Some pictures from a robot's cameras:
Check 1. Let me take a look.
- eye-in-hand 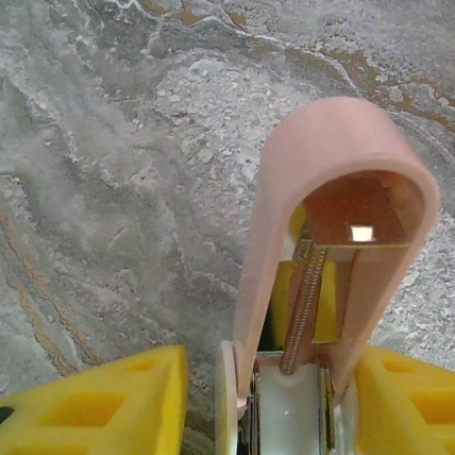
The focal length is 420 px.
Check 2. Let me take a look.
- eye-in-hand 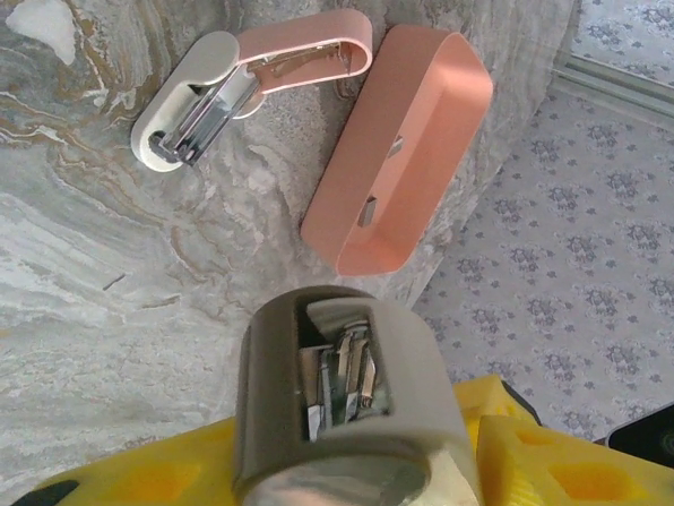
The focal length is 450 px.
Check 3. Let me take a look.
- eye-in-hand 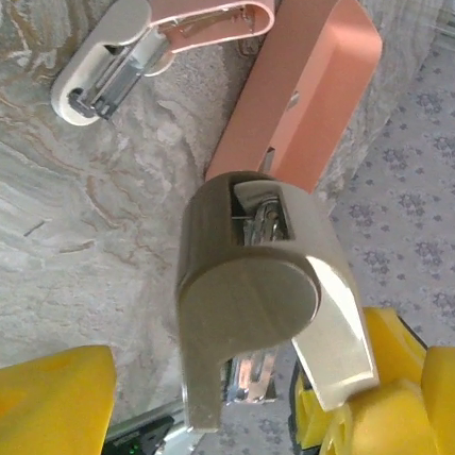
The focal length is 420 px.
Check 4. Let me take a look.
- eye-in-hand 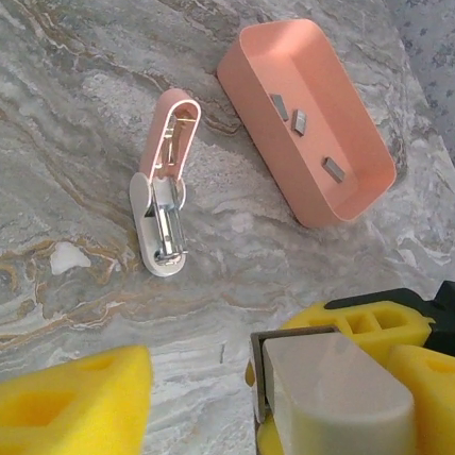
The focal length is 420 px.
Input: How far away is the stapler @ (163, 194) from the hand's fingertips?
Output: 7.4 in.
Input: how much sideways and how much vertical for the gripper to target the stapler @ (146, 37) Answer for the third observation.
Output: Left: 2.3 in, up: 2.4 in.
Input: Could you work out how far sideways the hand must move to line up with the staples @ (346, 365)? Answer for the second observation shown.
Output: Left: 0.2 in.
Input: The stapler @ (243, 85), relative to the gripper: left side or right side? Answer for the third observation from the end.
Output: Left.
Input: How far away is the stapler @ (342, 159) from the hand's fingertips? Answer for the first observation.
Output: 2.4 in.
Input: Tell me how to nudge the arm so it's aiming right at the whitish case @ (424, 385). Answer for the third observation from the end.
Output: Right: 0.3 in, up: 0.9 in.
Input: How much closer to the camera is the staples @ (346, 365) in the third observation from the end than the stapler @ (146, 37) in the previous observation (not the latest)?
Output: 4.8 in.
